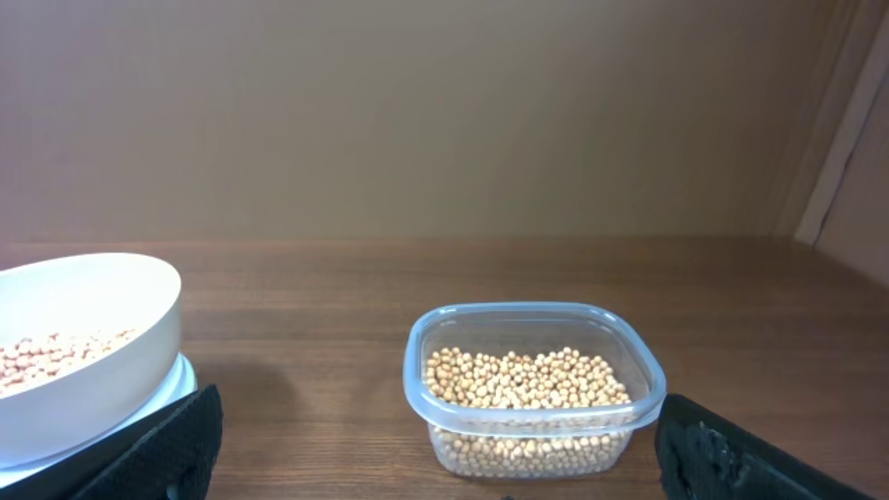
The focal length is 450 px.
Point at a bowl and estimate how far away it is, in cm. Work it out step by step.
Pixel: (510, 443)
Endpoints: (406, 390), (664, 390)
Apparent size = 664 - 406 = 258 px
Real size ≈ 15.1 cm
Depth = focal length × real size / apparent size = 450 × 15.1 / 258 = 26.3 cm
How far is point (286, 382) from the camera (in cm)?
37.0
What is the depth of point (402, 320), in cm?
45.6
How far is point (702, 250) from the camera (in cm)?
60.9
